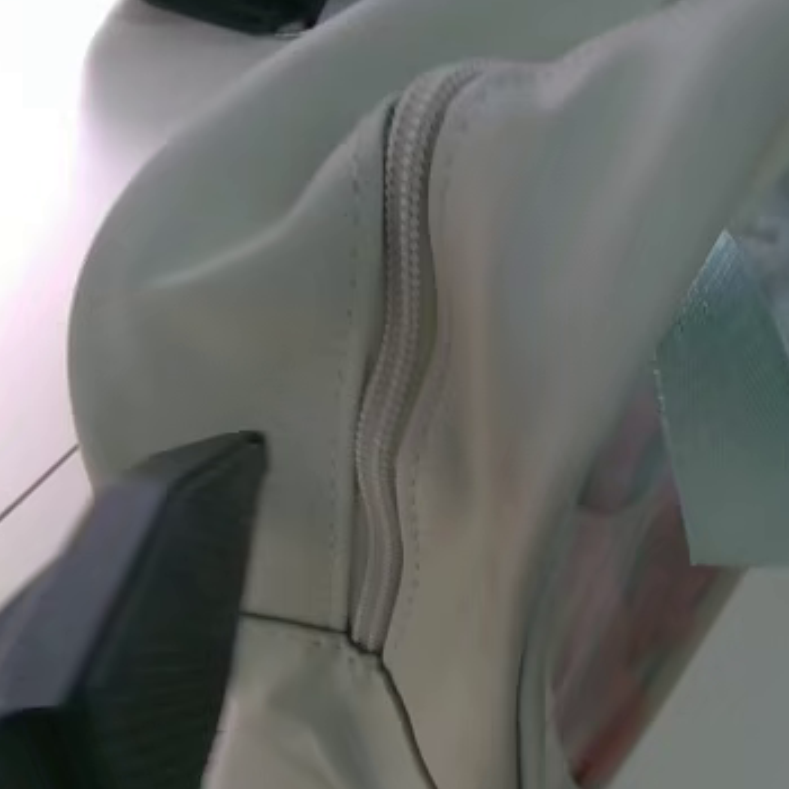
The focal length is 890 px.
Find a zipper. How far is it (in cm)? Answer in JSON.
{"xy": [418, 116], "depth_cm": 10.1}
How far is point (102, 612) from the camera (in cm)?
6.4
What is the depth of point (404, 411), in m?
0.113
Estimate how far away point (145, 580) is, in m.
0.068
